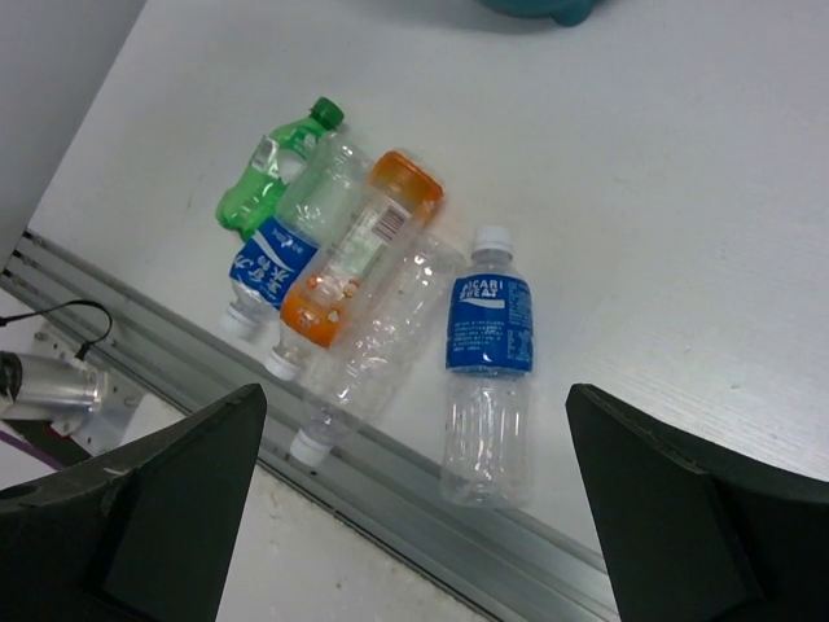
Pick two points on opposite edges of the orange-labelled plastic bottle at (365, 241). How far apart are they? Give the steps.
Actual span ~ 21.4 cm
Edge pixels: (268, 368), (423, 167)
Apparent span = sqrt((423 - 268)**2 + (368 - 167)**2) = 254 px
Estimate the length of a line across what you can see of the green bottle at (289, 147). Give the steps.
Actual span ~ 15.4 cm
Edge pixels: (230, 228), (325, 99)
Apparent span = sqrt((325 - 230)**2 + (228 - 99)**2) = 160 px
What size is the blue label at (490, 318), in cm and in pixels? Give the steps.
Actual span ~ 6.6 cm
Edge pixels: (488, 366), (492, 275)
Apparent span = sqrt((492 - 488)**2 + (366 - 275)**2) = 91 px
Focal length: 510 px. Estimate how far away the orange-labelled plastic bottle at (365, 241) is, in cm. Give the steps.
Depth = focal length * actual span / apparent span = 510 * 21.4 / 254 = 43.0 cm
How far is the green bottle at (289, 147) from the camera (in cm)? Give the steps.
Depth = focal length * actual span / apparent span = 510 * 15.4 / 160 = 49.1 cm
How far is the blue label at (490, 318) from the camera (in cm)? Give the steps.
Depth = focal length * actual span / apparent span = 510 * 6.6 / 91 = 37.0 cm
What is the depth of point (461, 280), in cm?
38.8
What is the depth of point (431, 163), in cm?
47.7
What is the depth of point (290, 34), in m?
0.586
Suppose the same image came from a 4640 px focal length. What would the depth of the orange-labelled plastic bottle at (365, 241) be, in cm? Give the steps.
Depth = focal length * actual span / apparent span = 4640 * 21.4 / 254 = 390.9 cm
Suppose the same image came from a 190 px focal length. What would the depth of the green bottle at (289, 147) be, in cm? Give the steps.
Depth = focal length * actual span / apparent span = 190 * 15.4 / 160 = 18.3 cm
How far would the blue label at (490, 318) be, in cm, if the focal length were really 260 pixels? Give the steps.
Depth = focal length * actual span / apparent span = 260 * 6.6 / 91 = 18.9 cm
